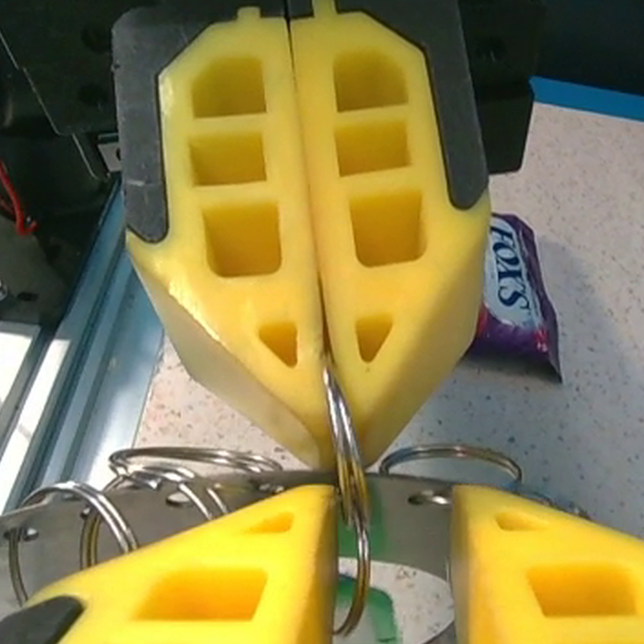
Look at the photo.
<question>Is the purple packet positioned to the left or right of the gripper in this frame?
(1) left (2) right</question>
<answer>2</answer>
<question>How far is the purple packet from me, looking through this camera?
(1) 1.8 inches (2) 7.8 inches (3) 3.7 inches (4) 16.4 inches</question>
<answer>4</answer>
